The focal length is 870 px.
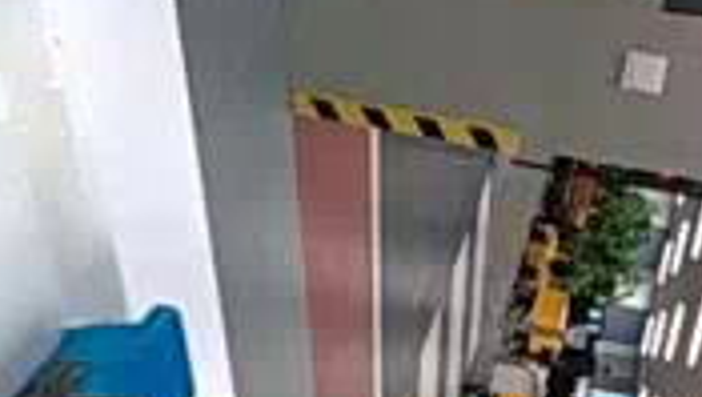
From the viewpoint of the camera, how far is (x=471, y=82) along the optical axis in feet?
9.05

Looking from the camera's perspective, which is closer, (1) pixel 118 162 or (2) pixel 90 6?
(2) pixel 90 6

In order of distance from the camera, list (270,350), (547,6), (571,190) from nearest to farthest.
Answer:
1. (547,6)
2. (270,350)
3. (571,190)

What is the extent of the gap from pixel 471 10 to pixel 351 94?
531 millimetres

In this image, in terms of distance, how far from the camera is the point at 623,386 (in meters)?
11.02

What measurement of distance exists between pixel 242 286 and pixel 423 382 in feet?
12.57

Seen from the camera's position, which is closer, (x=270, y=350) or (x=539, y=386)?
(x=270, y=350)

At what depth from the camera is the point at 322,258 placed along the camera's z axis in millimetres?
3796

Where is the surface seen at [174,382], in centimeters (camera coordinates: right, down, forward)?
(-14.0, 15.0, 73.7)

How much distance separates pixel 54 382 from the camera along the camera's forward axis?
636mm

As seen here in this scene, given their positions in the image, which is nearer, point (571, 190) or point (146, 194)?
point (146, 194)

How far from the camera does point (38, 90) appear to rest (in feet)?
2.00

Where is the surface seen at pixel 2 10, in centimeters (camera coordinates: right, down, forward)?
(-21.3, -11.7, 56.3)

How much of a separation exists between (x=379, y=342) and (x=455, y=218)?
5.634 feet

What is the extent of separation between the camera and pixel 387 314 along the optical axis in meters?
5.10

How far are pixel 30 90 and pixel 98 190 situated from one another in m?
0.11

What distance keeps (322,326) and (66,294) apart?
335.4cm

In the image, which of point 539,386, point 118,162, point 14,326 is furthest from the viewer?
point 539,386

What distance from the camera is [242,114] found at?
2753 mm

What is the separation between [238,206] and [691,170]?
1458mm

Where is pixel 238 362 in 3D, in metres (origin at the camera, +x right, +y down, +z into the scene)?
(-0.383, 0.578, 3.159)

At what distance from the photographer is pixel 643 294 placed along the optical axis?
1103.8cm

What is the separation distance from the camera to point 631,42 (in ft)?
8.19
